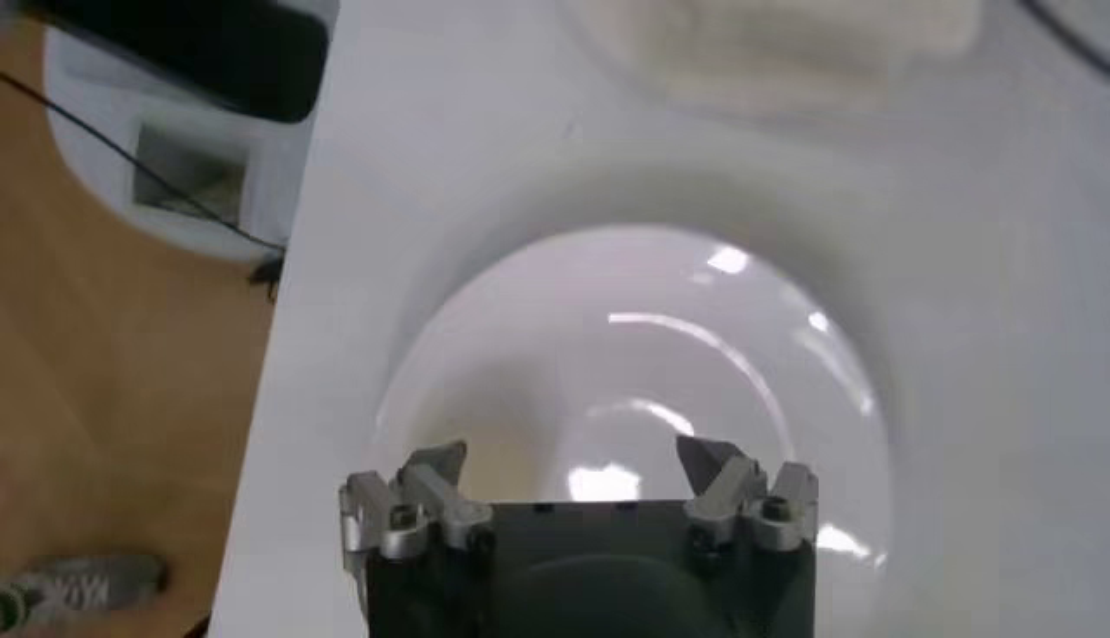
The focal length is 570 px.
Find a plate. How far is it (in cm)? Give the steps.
Position in the image: (640, 349)
Edge pixels: (435, 317), (886, 472)
Size in the image = sqrt((886 - 435)^2 + (472 - 317)^2) = 477 px
Actual size ≈ 28.9 cm
Depth = focal length * actual size / size in the image = 570 * 28.9 / 477 = 34.5 cm
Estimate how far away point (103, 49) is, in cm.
68.2
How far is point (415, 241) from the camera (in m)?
0.365
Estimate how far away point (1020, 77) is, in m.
0.375
